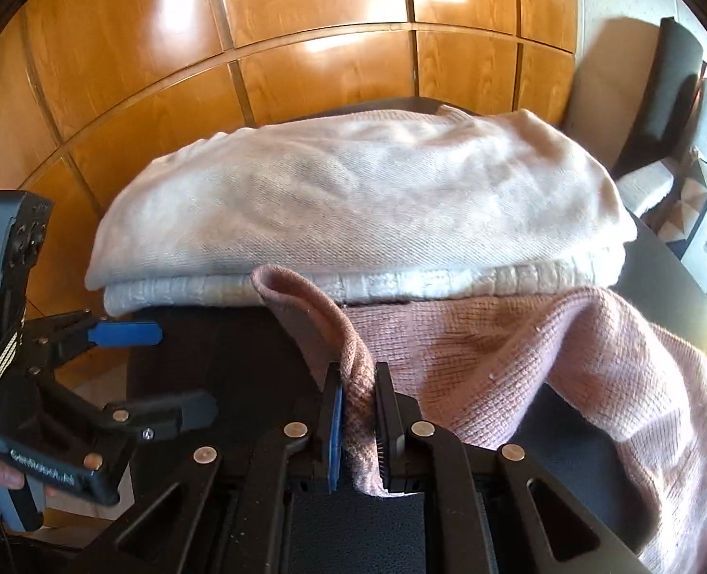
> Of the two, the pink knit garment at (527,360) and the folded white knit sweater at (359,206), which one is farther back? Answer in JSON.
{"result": "folded white knit sweater"}
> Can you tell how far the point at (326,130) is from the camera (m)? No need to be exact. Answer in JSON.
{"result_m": 0.21}
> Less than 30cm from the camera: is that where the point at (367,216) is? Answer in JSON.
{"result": true}
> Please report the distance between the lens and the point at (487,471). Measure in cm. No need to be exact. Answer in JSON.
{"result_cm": 6}
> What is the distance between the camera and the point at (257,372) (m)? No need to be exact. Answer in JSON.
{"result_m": 0.17}
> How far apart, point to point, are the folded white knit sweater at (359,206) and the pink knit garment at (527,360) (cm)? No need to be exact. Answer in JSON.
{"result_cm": 12}
